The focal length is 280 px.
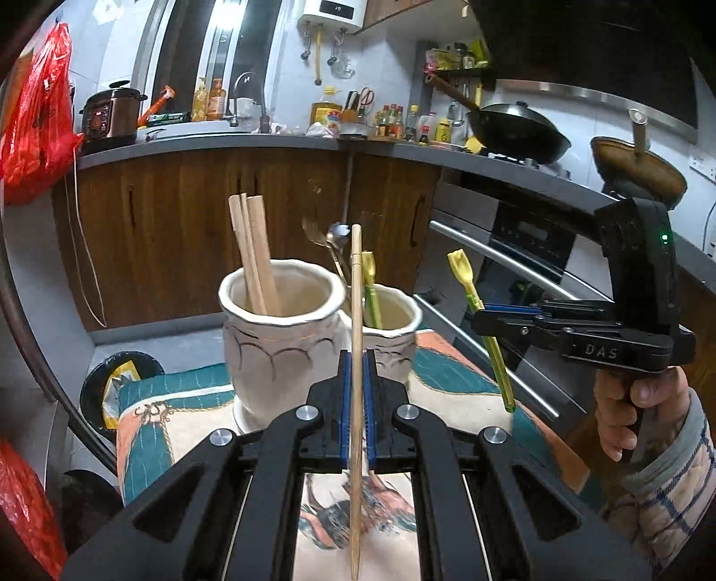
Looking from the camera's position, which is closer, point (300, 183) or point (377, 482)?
point (377, 482)

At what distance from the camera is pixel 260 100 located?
3.954ft

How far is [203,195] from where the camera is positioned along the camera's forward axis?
2.689ft

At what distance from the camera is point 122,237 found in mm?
714

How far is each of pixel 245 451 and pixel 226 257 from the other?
1037mm

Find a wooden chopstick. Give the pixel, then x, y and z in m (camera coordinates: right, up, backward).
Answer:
(355, 313), at (0.001, -0.010, -0.140)

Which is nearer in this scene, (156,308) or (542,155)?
(542,155)

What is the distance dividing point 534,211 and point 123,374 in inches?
40.75

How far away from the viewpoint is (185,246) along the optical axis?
869 mm

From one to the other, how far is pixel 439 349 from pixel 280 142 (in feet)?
2.819

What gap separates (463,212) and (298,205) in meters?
0.650

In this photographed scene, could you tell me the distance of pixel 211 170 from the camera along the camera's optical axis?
0.791 metres

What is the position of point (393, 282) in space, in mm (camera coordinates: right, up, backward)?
(127, 37, -909)

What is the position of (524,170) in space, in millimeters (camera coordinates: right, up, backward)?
(325, 236, -416)

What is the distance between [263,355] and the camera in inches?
6.27

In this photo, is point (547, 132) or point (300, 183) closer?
point (547, 132)

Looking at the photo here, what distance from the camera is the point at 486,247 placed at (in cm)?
52.8

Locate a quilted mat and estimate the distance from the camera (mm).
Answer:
(447, 380), 328 mm

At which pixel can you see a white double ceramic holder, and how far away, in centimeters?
(273, 340), 15.7 centimeters

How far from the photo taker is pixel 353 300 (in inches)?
5.76
